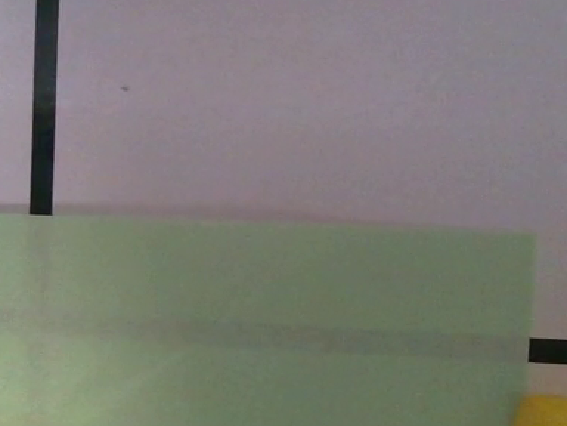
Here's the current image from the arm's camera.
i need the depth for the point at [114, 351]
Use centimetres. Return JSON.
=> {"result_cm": 9.5}
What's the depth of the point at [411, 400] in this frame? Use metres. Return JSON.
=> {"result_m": 0.098}
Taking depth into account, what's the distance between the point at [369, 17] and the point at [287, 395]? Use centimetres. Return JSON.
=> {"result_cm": 6.3}
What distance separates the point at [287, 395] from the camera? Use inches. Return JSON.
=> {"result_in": 3.8}
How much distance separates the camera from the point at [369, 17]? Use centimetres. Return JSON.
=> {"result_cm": 9.5}
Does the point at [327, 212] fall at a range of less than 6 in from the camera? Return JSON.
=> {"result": true}
